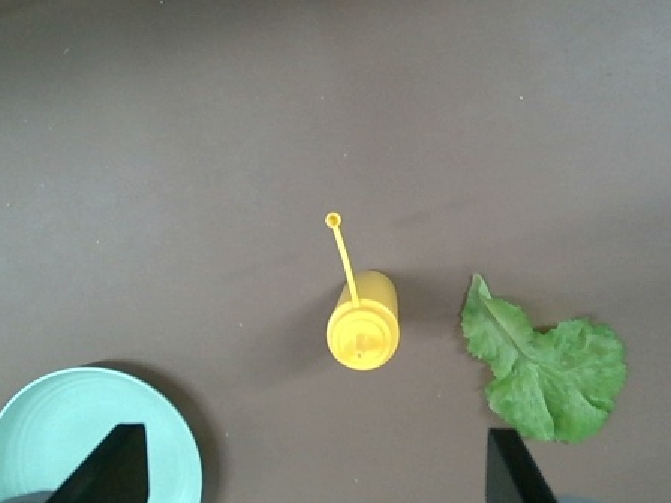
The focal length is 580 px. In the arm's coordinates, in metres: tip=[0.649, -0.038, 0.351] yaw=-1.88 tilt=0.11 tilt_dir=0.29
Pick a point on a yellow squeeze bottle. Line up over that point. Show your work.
Yellow squeeze bottle: pixel (364, 321)
Spot straight below the gripper: (360, 316)
Gap right in the image ≈ 0.002 m
Gap up in the image ≈ -0.003 m
Image right, in the arm's axes = (cos(yaw), sin(yaw)) = (cos(-1.88), sin(-1.88)) = (-0.304, -0.953)
Image up, in the arm's axes = (-sin(yaw), cos(yaw)) = (0.953, -0.304)
Move = gap right * image right + gap up * image up = 0.002 * (-0.304, -0.953) + (-0.003) * (0.953, -0.304) = (-0.003, -0.001) m
Target = tip + move = (0.649, -0.038) + (-0.003, -0.001) = (0.646, -0.039) m
Length of the move = sqrt((-0.003)^2 + (-0.001)^2) = 0.003 m
Lined up to begin with (within 0.02 m)? 0.003 < 0.02, so yes
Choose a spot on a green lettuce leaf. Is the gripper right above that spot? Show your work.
Green lettuce leaf: pixel (557, 380)
Spot straight below the gripper: (360, 316)
Gap right in the image ≈ 0.163 m
Gap up in the image ≈ -0.082 m
Image right, in the arm's axes = (cos(yaw), sin(yaw)) = (cos(-1.88), sin(-1.88)) = (-0.304, -0.953)
Image up, in the arm's axes = (-sin(yaw), cos(yaw)) = (0.953, -0.304)
Move = gap right * image right + gap up * image up = 0.163 * (-0.304, -0.953) + (-0.082) * (0.953, -0.304) = (-0.128, -0.130) m
Target = tip + move = (0.649, -0.038) + (-0.128, -0.130) = (0.521, -0.168) m
Length of the move = sqrt((-0.128)^2 + (-0.130)^2) = 0.182 m
Lined up (within 0.02 m)? 0.182 >= 0.02, so no
